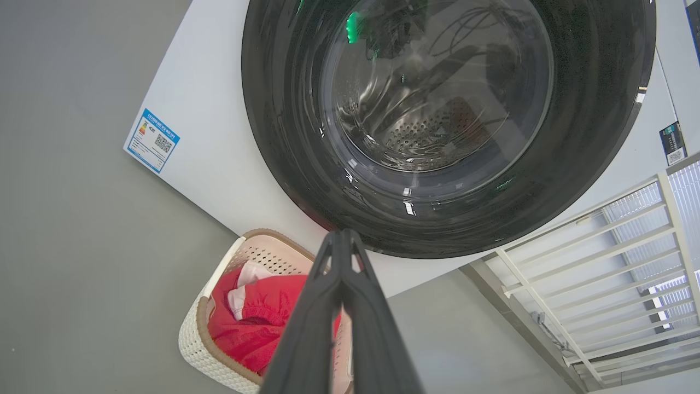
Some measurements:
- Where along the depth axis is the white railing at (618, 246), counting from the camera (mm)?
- 1260 millimetres
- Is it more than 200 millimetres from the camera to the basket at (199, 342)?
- yes
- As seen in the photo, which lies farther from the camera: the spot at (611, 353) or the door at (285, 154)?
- the spot at (611, 353)
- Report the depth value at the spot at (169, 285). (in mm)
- 425 millimetres
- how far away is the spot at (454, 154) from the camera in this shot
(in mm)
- 395 millimetres
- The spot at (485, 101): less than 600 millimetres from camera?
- yes
